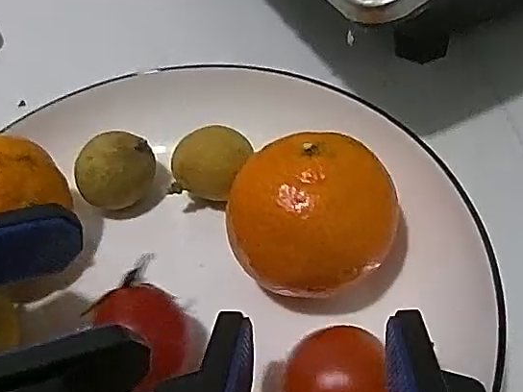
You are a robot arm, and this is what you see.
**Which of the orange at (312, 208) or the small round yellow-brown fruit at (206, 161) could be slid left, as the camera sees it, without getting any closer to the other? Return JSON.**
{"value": "the small round yellow-brown fruit"}

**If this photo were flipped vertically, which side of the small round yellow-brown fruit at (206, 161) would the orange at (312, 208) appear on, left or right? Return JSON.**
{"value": "right"}

